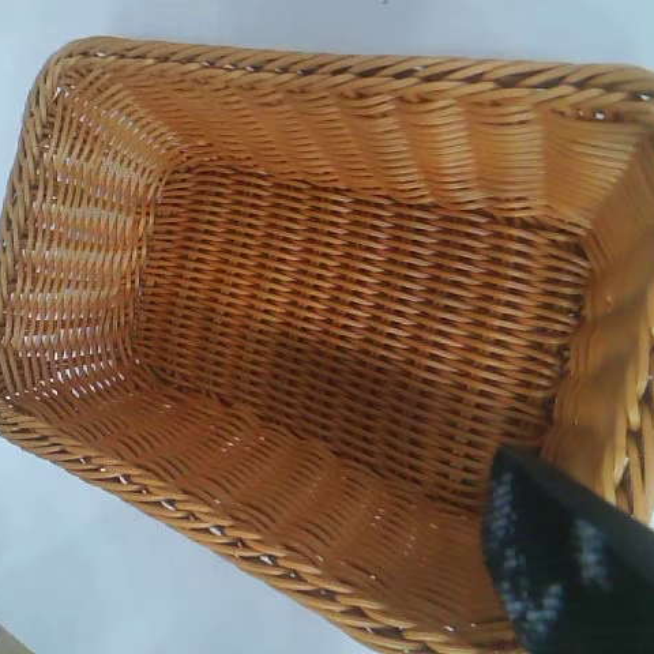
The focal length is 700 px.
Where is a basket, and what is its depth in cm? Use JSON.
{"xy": [293, 279], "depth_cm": 33.9}
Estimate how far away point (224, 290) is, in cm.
35.8
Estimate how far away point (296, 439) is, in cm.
32.9
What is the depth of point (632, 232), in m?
0.233
